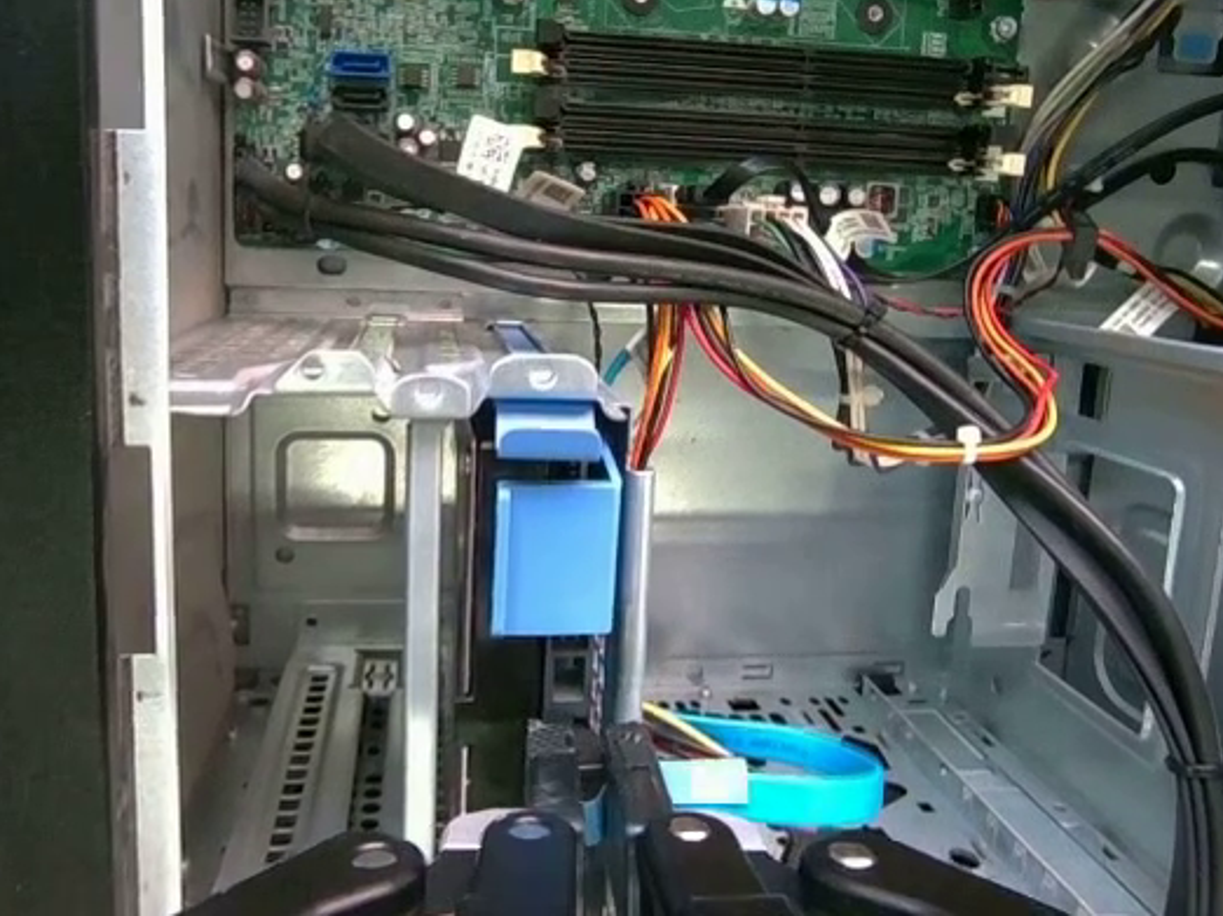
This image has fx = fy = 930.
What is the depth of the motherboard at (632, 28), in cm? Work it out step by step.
Actual size ≈ 24.3 cm
Edges: (228, 24), (1017, 33)
Size in pixels = √((1017 − 228)² + (33 − 24)²) = 789 px
Depth = focal length × actual size / size in pixels = 930 × 24.3 / 789 = 28.6 cm
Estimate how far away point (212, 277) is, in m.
0.263
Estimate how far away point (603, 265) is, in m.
0.218
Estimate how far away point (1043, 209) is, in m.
0.290
